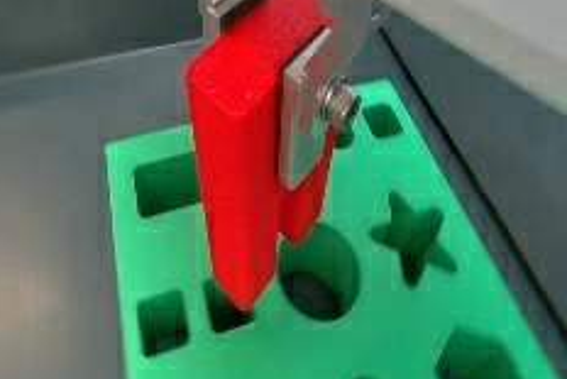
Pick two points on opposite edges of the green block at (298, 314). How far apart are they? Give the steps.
True span ≈ 23.1 cm
Edge pixels: (122, 331), (509, 295)
Span in the image = √((509 - 122)² + (331 - 295)²) = 389 px
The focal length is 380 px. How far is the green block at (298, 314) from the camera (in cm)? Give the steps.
Distance from the camera = focal length × true span / span in the image = 380 × 23.1 / 389 = 22.6 cm
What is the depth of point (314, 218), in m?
0.206
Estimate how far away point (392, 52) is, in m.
0.410
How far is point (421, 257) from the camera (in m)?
0.272
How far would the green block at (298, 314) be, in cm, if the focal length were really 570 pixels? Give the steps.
Distance from the camera = focal length × true span / span in the image = 570 × 23.1 / 389 = 33.8 cm
